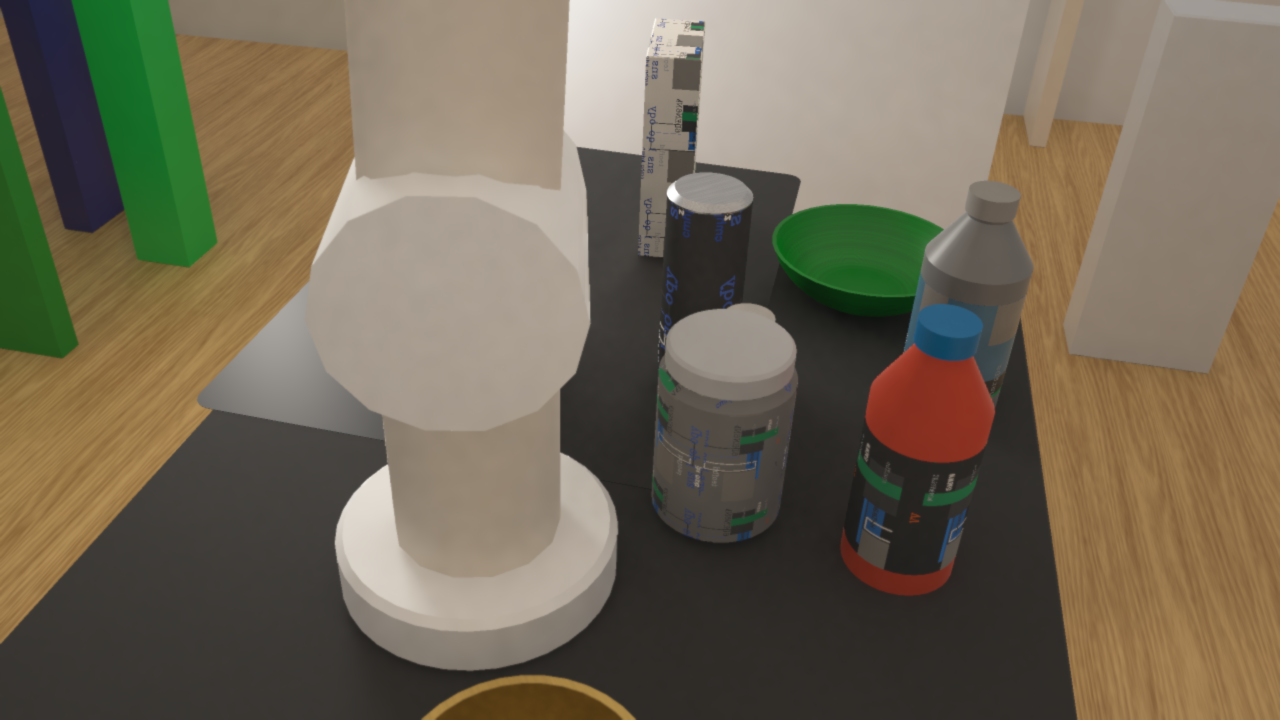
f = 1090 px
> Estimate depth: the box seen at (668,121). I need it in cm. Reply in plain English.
The box seen at (668,121) sits about 80.7 cm away.
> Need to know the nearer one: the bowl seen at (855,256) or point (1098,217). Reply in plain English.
It looks like the bowl seen at (855,256) is nearer.
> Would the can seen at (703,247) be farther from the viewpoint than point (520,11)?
Yes.
